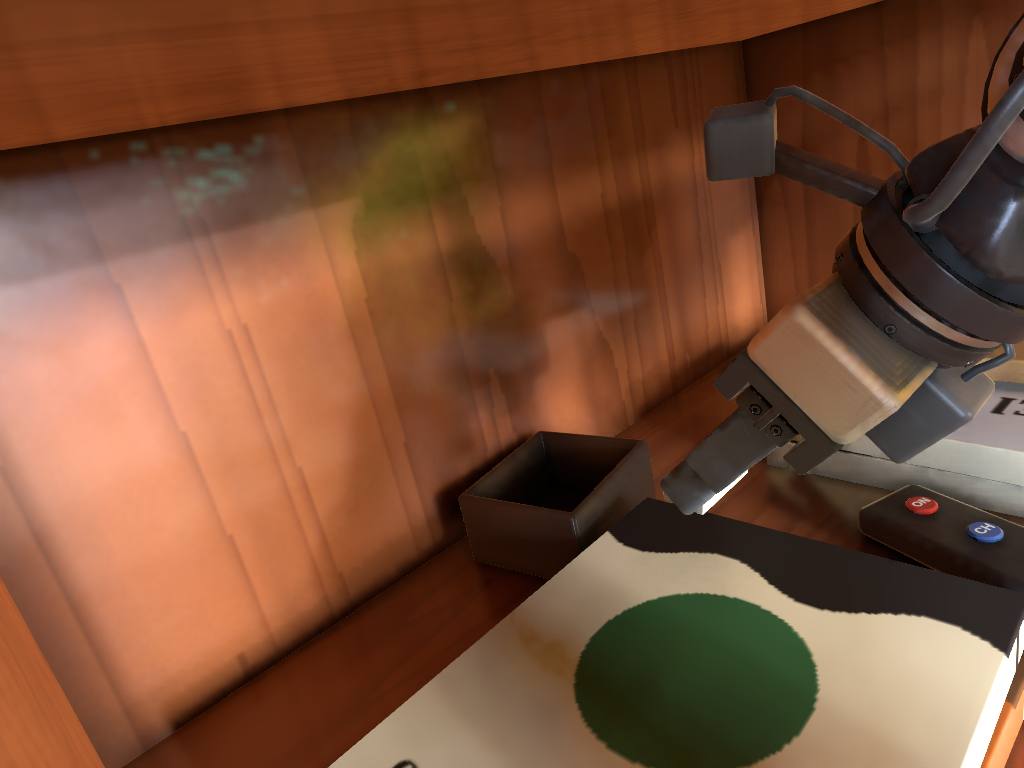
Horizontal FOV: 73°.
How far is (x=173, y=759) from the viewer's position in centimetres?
35.0

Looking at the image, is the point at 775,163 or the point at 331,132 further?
the point at 331,132

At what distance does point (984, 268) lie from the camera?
7.94 inches

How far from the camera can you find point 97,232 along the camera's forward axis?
1.054 feet

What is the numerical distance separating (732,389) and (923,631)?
0.129 meters

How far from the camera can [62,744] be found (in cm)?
18.9

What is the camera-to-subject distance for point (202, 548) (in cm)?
37.0

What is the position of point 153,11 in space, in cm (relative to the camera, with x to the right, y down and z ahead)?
(-7.7, -8.0, 14.8)

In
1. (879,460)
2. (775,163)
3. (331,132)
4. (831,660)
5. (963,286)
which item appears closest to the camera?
(963,286)

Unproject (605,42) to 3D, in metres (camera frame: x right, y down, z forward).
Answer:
(0.056, -0.203, 0.408)

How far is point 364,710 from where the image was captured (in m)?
0.354

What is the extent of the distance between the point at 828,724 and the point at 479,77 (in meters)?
0.401

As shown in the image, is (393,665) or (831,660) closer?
(831,660)

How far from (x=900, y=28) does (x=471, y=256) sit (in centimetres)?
41.6

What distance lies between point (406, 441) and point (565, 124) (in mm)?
266

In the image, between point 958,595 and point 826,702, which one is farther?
point 958,595

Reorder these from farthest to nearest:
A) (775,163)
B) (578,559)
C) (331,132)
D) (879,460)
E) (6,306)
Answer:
(879,460) → (331,132) → (578,559) → (6,306) → (775,163)

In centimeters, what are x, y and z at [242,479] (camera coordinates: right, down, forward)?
(-14.9, 5.3, 38.1)

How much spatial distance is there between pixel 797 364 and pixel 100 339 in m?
0.308

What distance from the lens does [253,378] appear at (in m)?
0.378

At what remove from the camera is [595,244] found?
554 millimetres

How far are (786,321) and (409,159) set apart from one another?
0.925 feet

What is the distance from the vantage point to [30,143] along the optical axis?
293 millimetres
